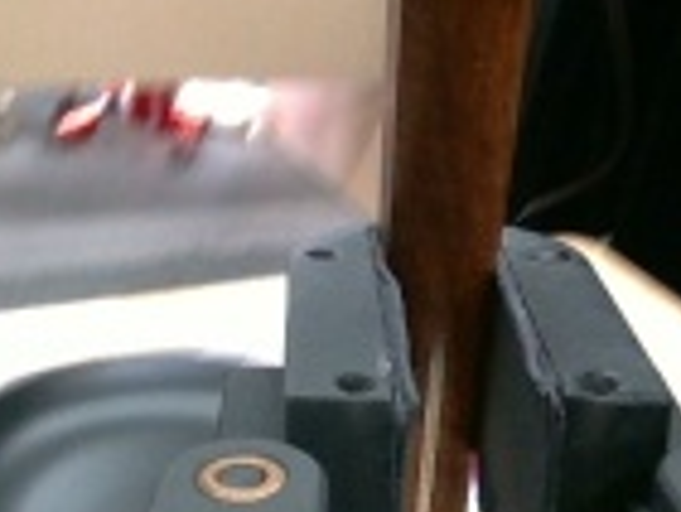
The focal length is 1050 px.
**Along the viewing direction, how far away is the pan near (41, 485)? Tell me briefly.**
Depth: 42.2 cm.

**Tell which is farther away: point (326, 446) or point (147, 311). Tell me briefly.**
Point (147, 311) is further away.

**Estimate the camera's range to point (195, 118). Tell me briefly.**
It's 254.5 cm away.

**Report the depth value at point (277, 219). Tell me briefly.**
Roughly 221.1 cm.

